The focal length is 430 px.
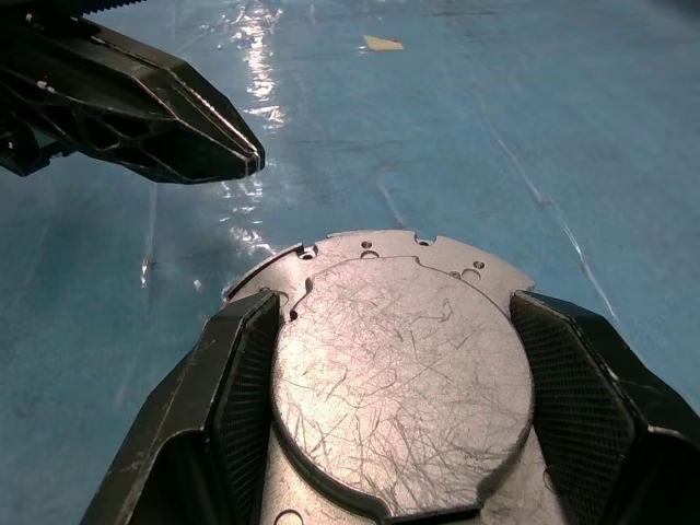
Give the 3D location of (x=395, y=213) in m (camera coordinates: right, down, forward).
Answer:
(0.022, -0.023, 0.189)

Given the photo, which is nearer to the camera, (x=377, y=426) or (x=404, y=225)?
(x=377, y=426)

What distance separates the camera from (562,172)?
211 millimetres

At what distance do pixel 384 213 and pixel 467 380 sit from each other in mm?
116

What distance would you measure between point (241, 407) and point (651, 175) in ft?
0.751

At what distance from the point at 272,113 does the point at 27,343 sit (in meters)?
0.167

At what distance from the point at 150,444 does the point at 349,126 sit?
0.208m

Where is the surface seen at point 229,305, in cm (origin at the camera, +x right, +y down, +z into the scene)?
(-2.5, 0.9, 9.2)

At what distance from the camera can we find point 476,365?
0.085 metres

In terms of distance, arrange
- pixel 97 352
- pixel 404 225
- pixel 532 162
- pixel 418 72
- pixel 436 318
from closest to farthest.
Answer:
pixel 436 318
pixel 97 352
pixel 404 225
pixel 532 162
pixel 418 72

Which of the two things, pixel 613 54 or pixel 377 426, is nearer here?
pixel 377 426

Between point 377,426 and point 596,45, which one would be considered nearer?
point 377,426

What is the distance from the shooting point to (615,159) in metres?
0.220

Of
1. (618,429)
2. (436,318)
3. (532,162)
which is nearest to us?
(618,429)

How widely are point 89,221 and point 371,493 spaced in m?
0.177

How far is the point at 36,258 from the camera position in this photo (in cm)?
17.5

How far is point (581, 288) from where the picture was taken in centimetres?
16.2

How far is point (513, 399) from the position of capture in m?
0.080

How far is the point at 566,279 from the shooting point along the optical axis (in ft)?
0.541

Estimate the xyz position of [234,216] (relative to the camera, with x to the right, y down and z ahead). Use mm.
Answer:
(-49, -22, 189)

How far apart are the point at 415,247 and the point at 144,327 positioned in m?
0.099

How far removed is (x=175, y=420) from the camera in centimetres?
6.1

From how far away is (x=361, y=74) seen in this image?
0.926 ft
